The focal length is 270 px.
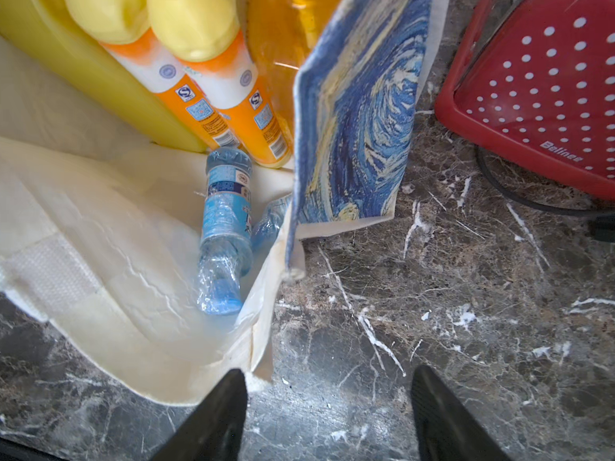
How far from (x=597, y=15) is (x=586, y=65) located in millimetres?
35

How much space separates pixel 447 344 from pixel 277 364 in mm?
203

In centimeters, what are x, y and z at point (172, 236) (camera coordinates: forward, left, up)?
(25.3, 12.2, -0.5)

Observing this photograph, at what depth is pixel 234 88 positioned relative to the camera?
19.3cm

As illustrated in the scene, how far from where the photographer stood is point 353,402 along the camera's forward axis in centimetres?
30.4

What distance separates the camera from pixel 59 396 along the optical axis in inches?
13.56

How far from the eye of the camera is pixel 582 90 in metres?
0.201

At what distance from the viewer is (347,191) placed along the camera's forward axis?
0.210 metres

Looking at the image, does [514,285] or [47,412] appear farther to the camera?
[47,412]

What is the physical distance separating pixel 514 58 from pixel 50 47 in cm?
35.3

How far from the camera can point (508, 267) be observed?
0.303m

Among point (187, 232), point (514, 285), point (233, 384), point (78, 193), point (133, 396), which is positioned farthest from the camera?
point (133, 396)

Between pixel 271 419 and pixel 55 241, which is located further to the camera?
pixel 271 419

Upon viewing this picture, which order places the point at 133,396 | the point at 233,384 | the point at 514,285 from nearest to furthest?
1. the point at 233,384
2. the point at 514,285
3. the point at 133,396

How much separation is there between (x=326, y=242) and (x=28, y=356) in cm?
39.0

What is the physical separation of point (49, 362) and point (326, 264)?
35.8 centimetres

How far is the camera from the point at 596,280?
0.289 metres

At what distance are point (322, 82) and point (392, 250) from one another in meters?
0.251

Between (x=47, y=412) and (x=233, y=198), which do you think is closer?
(x=233, y=198)

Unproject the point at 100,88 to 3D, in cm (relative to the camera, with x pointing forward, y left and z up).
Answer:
(23.7, 17.3, 11.1)

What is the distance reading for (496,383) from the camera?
0.948 ft

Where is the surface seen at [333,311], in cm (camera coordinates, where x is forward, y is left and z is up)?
(32.0, -3.3, -9.2)

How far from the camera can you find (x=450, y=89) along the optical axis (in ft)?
0.990
